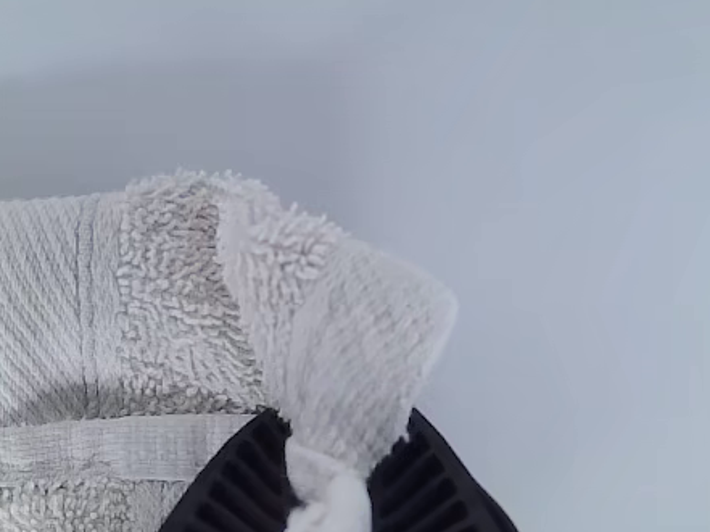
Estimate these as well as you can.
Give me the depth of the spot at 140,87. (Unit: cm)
13.3
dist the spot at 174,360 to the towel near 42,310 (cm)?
2.2
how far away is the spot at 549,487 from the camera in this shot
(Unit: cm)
13.8
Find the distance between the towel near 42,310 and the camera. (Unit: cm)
12.6
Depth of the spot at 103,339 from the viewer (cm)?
12.8
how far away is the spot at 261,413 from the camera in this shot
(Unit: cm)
13.3
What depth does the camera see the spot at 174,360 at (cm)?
13.0
